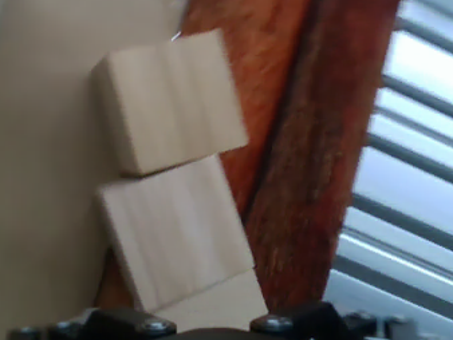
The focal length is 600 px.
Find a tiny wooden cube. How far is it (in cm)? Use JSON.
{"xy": [164, 83], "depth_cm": 26.7}
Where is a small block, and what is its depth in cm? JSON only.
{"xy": [173, 220], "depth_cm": 26.6}
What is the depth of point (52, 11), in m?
0.32
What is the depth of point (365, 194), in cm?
34.7
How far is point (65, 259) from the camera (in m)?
0.31
